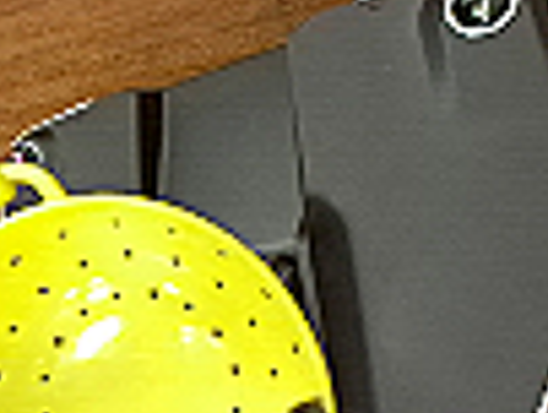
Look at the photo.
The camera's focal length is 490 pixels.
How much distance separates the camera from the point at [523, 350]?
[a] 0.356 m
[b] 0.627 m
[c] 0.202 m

a

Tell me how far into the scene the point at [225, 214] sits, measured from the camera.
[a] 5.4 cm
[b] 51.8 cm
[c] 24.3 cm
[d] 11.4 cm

b

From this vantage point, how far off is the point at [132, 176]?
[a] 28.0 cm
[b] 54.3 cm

b

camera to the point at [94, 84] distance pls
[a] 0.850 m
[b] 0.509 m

a

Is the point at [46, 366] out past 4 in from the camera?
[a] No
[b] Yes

b

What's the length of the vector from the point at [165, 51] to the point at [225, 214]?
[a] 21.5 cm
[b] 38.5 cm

b

